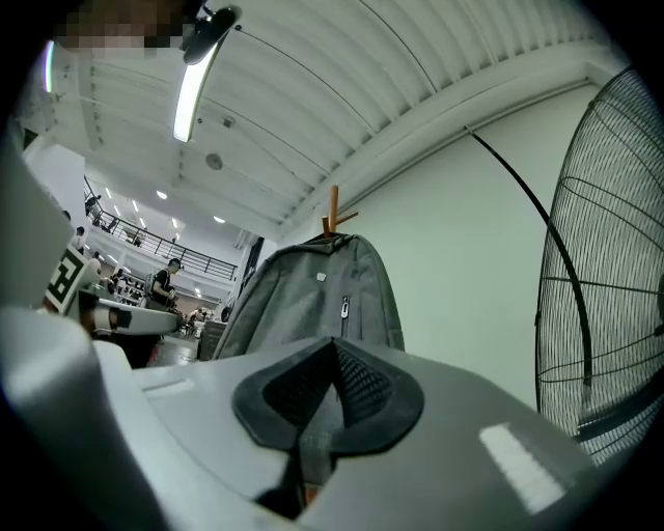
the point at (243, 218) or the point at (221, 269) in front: The point at (243, 218)
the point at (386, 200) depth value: 1.34 m
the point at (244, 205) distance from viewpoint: 2.21 m
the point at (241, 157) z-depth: 1.50 m
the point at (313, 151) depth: 1.50 m
